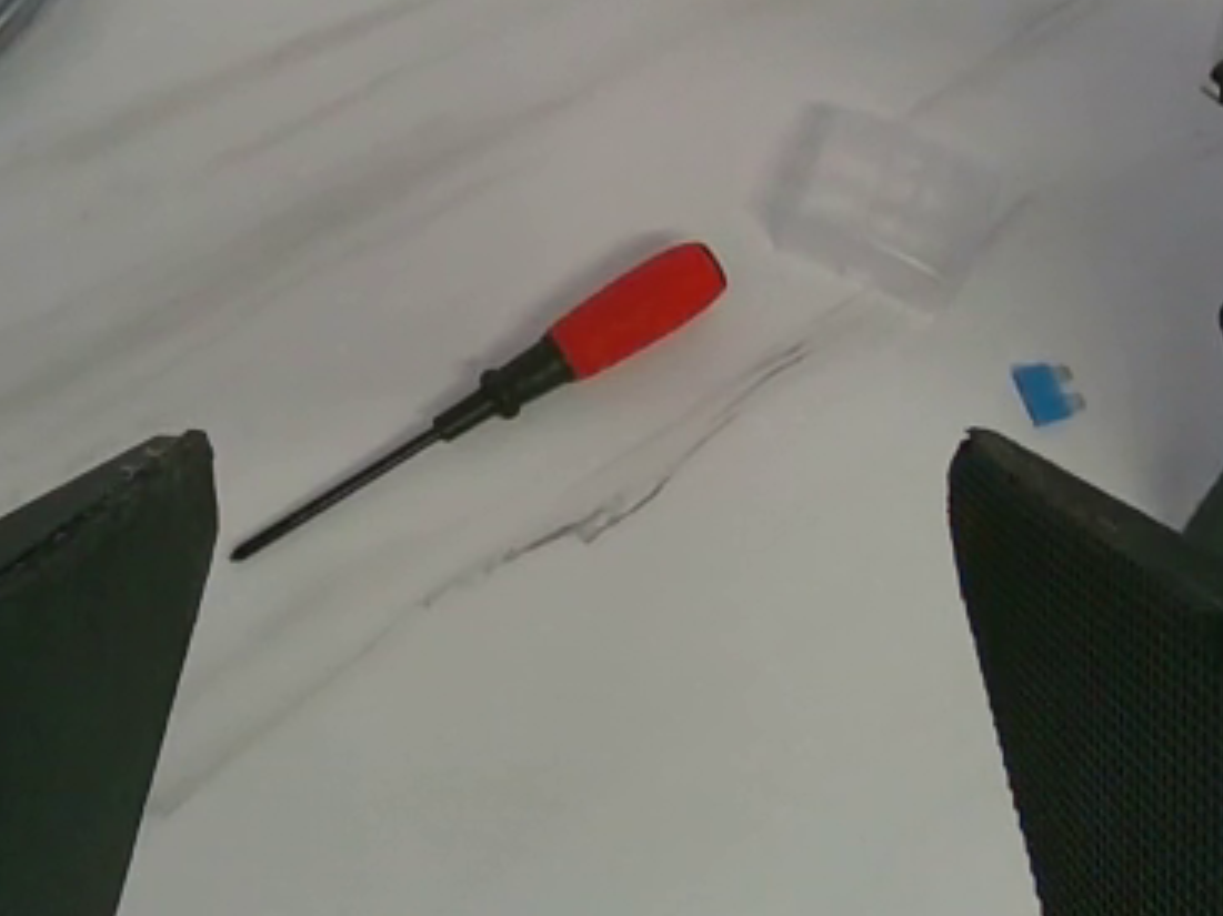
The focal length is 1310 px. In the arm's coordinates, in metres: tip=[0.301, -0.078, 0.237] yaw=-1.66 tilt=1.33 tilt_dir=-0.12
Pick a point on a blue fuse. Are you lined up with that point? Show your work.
Blue fuse: at (1051, 394)
Going straight down, the gripper lands at: (464, 724)
Gap right in the image ≈ 0.183 m
Gap up in the image ≈ 0.102 m
Image right, in the arm's axes = (cos(yaw), sin(yaw)) = (cos(-1.66), sin(-1.66)) = (-0.089, -0.996)
Image up, in the arm's axes = (-sin(yaw), cos(yaw)) = (0.996, -0.089)
Move = gap right · image right + gap up · image up = 0.183 · (-0.089, -0.996) + 0.102 · (0.996, -0.089) = (0.085, -0.191) m
New position = tip + move = (0.301, -0.078) + (0.085, -0.191) = (0.386, -0.269) m
Distance to move = √(0.085² + (-0.191)²) = 0.209 m
Lined up (within 0.02 m)? 0.209 ≥ 0.02, so no
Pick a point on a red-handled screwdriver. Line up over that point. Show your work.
Red-handled screwdriver: at (671, 288)
Going straight down, the gripper lands at: (464, 724)
Gap right in the image ≈ 0.057 m
Gap up in the image ≈ 0.124 m
Image right, in the arm's axes = (cos(yaw), sin(yaw)) = (cos(-1.66), sin(-1.66)) = (-0.089, -0.996)
Image up, in the arm's axes = (-sin(yaw), cos(yaw)) = (0.996, -0.089)
Move = gap right · image right + gap up · image up = 0.057 · (-0.089, -0.996) + 0.124 · (0.996, -0.089) = (0.118, -0.068) m
New position = tip + move = (0.301, -0.078) + (0.118, -0.068) = (0.419, -0.146) m
Distance to move = √(0.118² + (-0.068)²) = 0.136 m
Lined up to begin with (within 0.02 m)? 0.136 ≥ 0.02, so no
